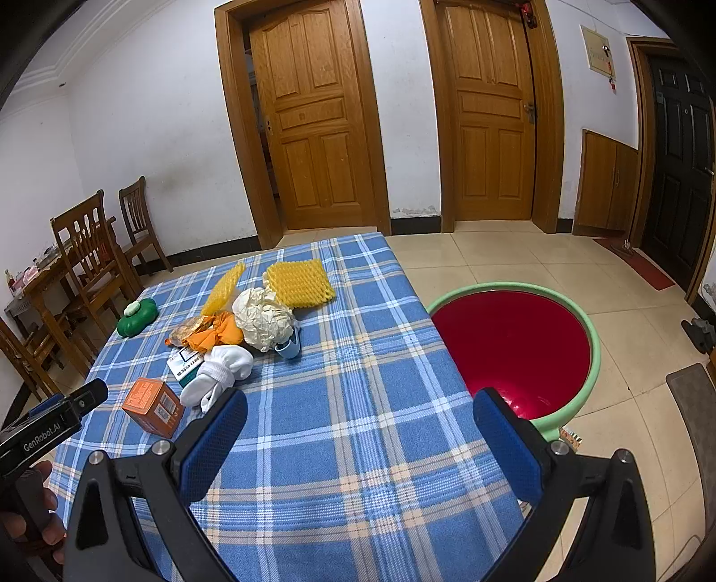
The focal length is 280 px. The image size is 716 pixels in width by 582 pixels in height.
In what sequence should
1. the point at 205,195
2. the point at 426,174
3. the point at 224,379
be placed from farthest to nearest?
the point at 205,195, the point at 426,174, the point at 224,379

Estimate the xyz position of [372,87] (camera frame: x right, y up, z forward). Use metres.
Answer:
(0.080, 1.351, 1.258)

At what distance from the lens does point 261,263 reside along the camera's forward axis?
494 mm

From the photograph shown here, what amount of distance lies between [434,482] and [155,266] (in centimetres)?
283.4

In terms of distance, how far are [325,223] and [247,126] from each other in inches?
39.50

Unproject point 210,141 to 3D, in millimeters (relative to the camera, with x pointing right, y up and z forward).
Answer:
(-1051, 1204, 1470)

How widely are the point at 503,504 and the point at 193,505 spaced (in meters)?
0.24

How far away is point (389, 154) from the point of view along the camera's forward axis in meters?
1.53

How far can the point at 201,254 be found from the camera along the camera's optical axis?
2.05 meters

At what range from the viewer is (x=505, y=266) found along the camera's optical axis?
4.610 feet

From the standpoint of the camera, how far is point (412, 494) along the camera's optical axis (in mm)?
158

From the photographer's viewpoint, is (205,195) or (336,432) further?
(205,195)

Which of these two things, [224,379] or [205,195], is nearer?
[224,379]

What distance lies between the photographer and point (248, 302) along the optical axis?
26.0 cm

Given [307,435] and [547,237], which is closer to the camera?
[307,435]

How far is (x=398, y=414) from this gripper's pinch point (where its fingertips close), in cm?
10.3

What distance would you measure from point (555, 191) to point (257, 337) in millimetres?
2225

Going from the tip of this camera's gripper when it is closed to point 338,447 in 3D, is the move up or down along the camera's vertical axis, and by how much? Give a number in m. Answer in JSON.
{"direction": "down", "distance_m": 0.071}

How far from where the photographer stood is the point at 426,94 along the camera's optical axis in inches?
49.51

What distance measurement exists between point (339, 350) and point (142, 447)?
0.25 meters

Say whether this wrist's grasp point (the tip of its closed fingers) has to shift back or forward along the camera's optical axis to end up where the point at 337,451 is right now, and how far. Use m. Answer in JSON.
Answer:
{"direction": "forward", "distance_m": 0.065}

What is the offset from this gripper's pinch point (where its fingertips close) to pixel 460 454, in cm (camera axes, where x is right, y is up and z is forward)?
(7.5, -7.1, 4.6)

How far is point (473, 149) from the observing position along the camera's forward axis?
5.348 ft

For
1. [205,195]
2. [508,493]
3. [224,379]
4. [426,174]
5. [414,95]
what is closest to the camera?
[508,493]

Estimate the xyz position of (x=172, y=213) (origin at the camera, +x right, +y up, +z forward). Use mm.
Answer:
(-1561, 817, 1803)

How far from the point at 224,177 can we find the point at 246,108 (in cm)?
54.3

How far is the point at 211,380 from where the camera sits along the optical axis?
231 mm
